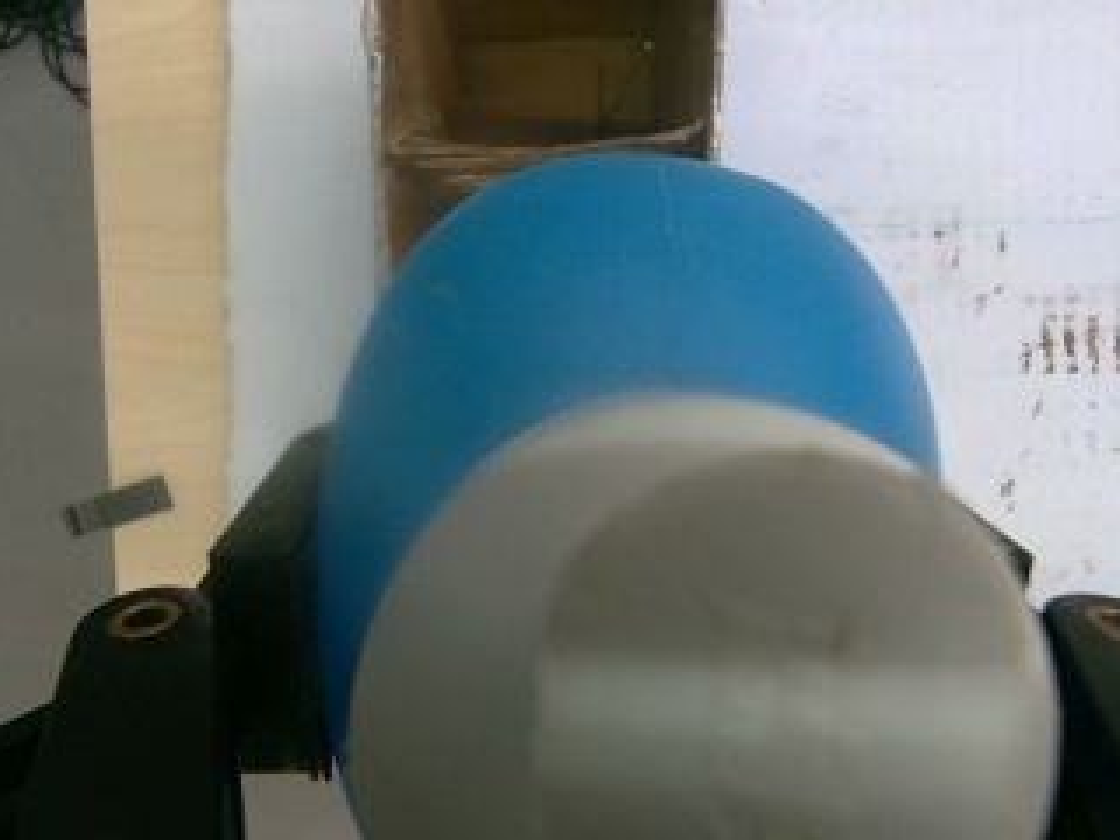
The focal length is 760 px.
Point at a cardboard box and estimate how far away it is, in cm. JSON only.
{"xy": [519, 82], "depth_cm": 38.3}
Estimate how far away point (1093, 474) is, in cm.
38.9
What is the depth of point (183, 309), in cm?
43.2
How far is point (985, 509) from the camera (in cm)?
39.5
